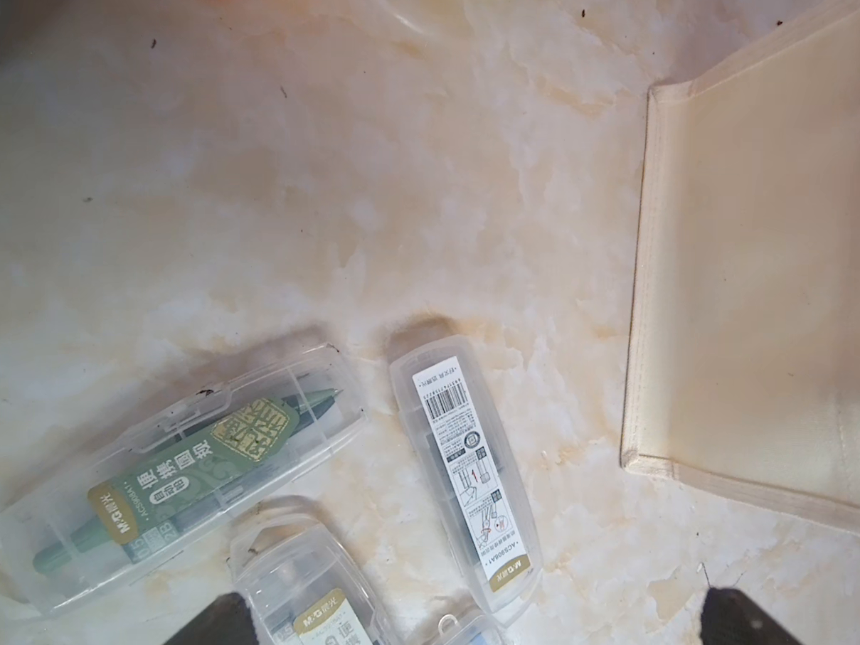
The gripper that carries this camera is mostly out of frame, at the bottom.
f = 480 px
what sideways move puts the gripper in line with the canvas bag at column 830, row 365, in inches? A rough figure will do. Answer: Right 6 in.
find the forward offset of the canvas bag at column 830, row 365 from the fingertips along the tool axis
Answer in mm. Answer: 130 mm.
